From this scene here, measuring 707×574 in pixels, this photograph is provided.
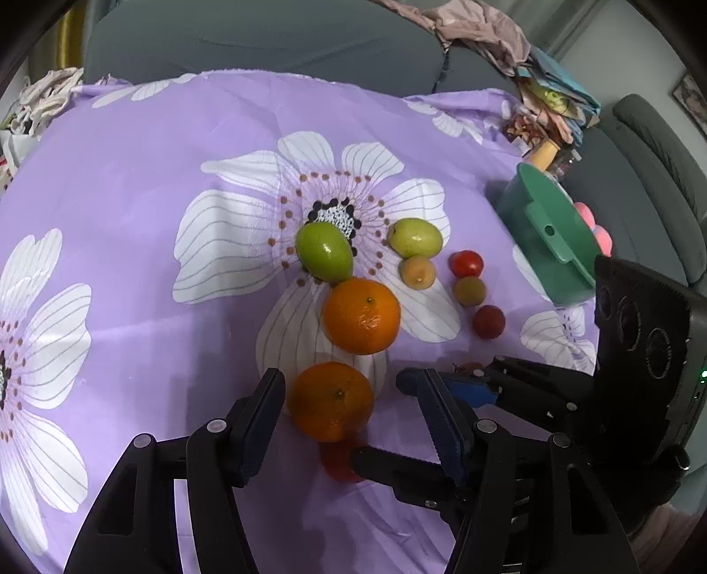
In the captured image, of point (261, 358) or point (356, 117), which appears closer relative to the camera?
point (261, 358)

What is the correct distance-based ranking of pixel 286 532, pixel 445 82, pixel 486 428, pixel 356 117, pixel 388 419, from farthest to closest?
pixel 445 82
pixel 356 117
pixel 388 419
pixel 286 532
pixel 486 428

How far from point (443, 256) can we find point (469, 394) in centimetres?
14.5

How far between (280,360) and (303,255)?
0.068 m

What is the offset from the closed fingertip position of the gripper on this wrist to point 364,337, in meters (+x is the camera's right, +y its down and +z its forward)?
(0.007, -0.016, 0.016)

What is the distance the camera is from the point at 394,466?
0.280 feet

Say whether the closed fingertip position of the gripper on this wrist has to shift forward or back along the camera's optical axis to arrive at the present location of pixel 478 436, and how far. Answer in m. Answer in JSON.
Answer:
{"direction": "back", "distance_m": 0.063}

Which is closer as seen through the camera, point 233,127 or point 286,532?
point 286,532

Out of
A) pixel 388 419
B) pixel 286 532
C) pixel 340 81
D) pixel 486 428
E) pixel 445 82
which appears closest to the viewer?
pixel 486 428

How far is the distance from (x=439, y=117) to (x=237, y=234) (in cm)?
48.0

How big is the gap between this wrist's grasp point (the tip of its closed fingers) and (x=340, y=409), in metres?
0.019

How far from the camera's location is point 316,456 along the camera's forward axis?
127mm

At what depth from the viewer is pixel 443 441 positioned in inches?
3.01

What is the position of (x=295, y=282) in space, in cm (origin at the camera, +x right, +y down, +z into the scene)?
(-3.7, -1.3, 17.6)

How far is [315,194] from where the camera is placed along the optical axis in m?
0.192

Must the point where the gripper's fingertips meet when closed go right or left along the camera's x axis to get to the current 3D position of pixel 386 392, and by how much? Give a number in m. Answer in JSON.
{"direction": "right", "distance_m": 0.022}

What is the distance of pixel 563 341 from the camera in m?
0.203

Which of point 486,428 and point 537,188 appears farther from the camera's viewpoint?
point 537,188

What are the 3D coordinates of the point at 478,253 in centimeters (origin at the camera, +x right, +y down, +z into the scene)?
(12.5, -4.9, 24.6)

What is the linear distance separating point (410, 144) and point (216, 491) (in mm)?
393

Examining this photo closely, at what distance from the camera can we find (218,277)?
0.130m

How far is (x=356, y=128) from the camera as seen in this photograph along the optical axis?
274mm

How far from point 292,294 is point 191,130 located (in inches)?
8.54

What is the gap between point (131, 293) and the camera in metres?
0.127

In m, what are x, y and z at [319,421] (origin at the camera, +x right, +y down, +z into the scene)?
(-0.015, 0.054, 0.116)

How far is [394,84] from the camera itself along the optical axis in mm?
440
